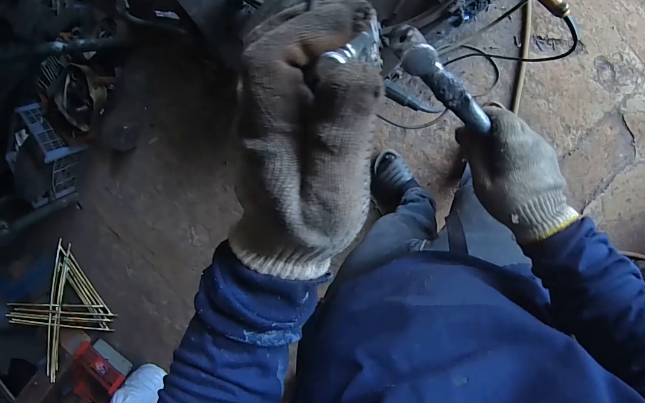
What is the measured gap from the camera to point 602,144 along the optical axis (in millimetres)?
958

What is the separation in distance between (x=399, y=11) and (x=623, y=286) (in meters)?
0.328

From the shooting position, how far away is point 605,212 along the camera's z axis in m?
1.002

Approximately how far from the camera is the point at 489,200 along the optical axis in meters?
0.322

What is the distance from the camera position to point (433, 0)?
0.285 m

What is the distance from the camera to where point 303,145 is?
0.535 feet

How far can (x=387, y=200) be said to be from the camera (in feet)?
3.794

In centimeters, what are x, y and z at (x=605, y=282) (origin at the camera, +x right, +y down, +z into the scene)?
(25.5, 6.9, 26.1)

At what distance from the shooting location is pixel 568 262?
0.279 metres

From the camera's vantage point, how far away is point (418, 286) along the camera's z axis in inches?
11.96

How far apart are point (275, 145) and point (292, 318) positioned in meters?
0.112

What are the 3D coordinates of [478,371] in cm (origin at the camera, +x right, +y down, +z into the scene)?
(9.8, 11.1, 20.8)

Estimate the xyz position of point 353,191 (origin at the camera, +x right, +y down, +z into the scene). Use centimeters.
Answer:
(1.4, -0.5, 16.9)

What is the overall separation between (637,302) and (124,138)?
155.8 cm

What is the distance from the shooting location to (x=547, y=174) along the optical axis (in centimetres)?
29.9
